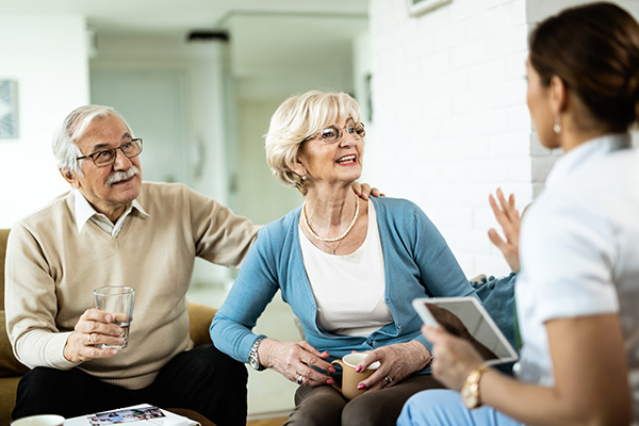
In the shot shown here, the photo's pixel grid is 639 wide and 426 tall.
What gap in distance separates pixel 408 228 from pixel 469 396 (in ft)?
2.79

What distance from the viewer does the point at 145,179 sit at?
657 centimetres

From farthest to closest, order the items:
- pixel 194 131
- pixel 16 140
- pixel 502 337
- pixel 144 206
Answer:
1. pixel 194 131
2. pixel 16 140
3. pixel 144 206
4. pixel 502 337

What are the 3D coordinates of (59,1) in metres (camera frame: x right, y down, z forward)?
(-2.05, -1.66, 5.22)

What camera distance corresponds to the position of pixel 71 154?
2066mm

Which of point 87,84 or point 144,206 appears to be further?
point 87,84

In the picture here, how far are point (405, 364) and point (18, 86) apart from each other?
495 centimetres

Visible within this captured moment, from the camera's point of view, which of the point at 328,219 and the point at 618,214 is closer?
the point at 618,214

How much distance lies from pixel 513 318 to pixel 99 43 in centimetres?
600

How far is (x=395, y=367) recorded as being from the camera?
1.65 metres

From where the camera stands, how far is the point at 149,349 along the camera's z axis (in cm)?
208

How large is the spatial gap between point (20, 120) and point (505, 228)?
511cm

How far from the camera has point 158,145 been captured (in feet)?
22.5

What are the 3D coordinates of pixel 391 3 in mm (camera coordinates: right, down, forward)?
(355, -1035, 3277)

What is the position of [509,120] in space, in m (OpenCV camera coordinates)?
(0.72, -0.35, 2.51)

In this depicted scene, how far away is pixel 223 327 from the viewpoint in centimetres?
194

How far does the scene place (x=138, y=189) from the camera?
2.10 metres

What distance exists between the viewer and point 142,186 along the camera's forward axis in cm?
229

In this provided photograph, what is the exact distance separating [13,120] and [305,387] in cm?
465

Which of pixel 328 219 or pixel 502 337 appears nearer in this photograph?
pixel 502 337

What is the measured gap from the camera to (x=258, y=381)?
3.54 metres

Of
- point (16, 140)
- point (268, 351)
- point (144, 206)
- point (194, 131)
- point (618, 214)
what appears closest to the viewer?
point (618, 214)

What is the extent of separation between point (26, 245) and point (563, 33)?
167 centimetres
